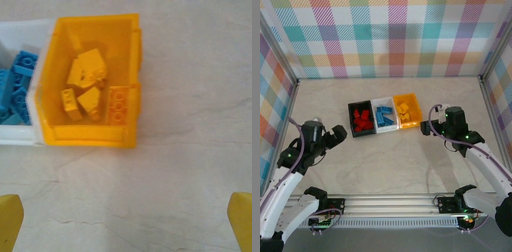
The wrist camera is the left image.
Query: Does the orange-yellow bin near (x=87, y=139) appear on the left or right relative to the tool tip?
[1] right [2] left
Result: 2
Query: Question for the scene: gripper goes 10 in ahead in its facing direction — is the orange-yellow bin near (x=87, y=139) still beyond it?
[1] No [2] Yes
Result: 1
